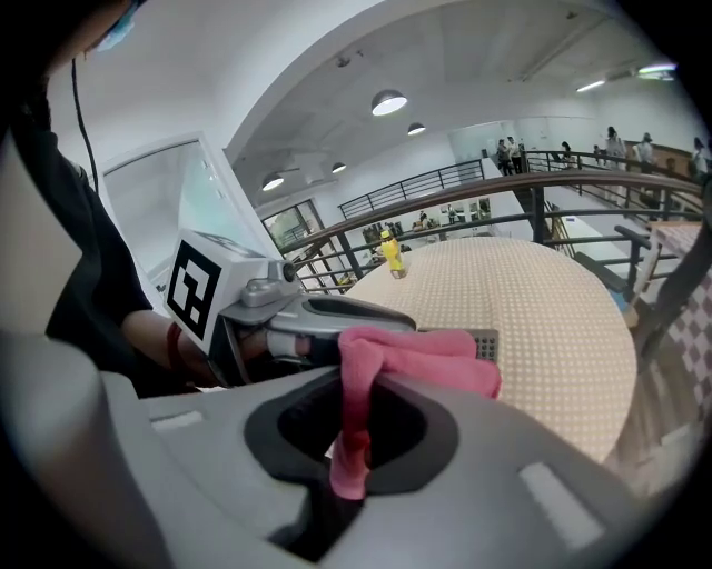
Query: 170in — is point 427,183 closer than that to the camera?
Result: no
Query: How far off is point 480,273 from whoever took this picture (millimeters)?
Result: 535mm
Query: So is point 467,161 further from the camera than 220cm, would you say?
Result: yes
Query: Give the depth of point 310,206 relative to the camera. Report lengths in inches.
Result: 269.0in
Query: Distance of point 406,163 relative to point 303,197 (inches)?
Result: 166.4in
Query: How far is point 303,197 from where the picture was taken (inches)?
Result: 241.8in
